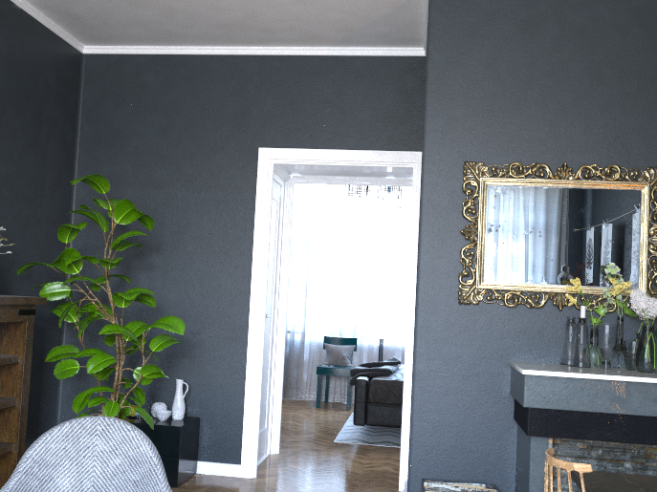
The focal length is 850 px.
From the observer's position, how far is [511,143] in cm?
463

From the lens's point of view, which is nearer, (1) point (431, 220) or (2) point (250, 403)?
(1) point (431, 220)

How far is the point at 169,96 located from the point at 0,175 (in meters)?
1.48

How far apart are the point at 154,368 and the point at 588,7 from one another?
10.1ft

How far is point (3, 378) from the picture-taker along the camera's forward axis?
15.0ft

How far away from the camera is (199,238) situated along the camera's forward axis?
595 centimetres

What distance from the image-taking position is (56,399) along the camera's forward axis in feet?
19.5

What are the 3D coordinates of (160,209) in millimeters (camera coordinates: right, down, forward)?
(-1201, -259, 5996)

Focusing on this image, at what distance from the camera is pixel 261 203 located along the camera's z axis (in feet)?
19.3

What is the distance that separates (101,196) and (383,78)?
85.5 inches

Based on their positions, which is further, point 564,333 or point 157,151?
point 157,151

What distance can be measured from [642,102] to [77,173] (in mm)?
3798

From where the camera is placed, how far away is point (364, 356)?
10.3 metres

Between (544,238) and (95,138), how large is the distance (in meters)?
3.31

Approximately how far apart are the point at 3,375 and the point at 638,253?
3.46 meters

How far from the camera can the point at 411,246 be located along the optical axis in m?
5.77

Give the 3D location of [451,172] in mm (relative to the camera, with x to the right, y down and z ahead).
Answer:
(669, -401, 4654)

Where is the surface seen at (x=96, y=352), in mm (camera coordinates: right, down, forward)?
(-1356, 625, 4890)

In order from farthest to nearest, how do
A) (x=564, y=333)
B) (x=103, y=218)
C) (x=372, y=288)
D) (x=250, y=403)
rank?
(x=372, y=288), (x=250, y=403), (x=103, y=218), (x=564, y=333)

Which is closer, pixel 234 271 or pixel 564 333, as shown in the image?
pixel 564 333

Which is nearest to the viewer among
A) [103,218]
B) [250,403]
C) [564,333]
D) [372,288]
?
[564,333]

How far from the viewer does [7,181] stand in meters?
5.10

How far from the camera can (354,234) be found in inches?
410
